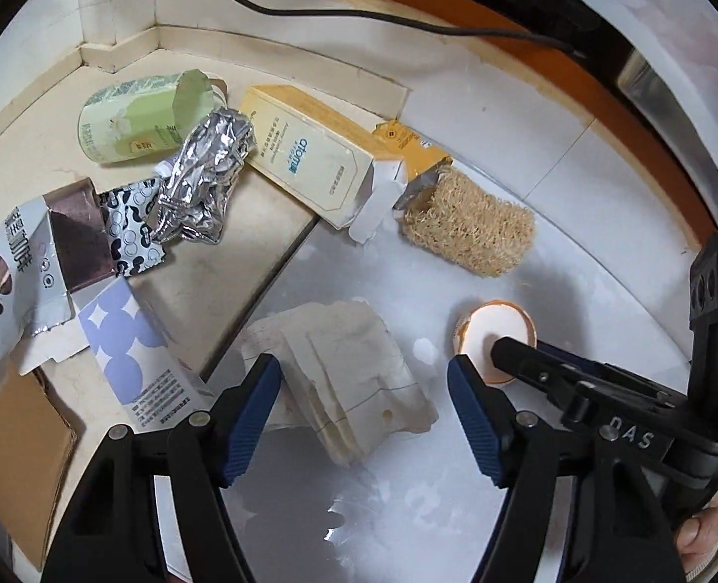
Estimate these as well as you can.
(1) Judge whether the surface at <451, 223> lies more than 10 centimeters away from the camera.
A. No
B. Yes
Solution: B.
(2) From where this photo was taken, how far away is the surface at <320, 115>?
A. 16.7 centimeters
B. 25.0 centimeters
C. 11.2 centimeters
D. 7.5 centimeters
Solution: A.
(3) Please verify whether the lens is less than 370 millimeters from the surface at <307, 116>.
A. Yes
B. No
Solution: A.
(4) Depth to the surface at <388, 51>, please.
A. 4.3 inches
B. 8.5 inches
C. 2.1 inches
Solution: B.
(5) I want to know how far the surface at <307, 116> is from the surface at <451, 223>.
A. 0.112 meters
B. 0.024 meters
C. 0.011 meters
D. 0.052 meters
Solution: A.
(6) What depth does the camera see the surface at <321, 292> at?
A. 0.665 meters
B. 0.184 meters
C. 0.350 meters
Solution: B.
